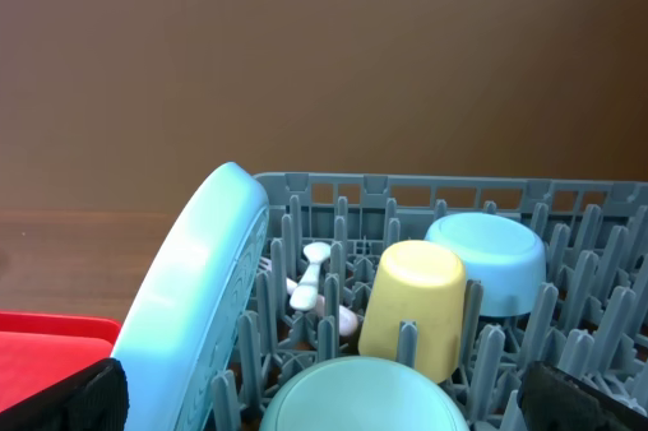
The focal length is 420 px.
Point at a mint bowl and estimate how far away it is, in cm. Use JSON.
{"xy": [360, 408], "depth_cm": 19.1}
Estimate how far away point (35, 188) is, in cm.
63.9
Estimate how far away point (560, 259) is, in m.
0.427
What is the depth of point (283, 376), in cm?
30.8
